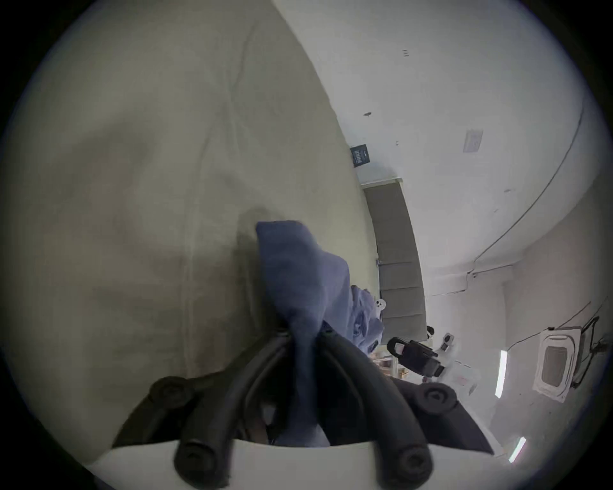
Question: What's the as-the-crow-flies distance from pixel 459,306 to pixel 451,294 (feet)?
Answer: 1.4ft

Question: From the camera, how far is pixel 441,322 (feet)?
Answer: 12.3ft

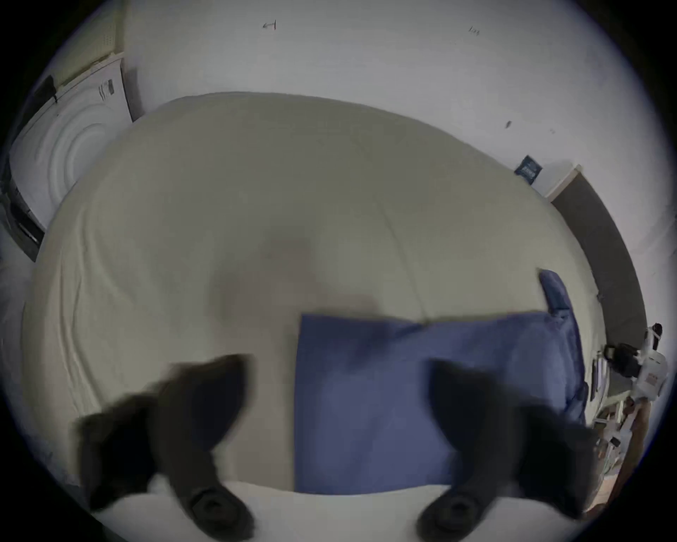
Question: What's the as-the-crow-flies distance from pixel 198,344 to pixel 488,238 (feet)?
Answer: 1.4ft

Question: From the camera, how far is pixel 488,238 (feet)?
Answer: 0.9ft

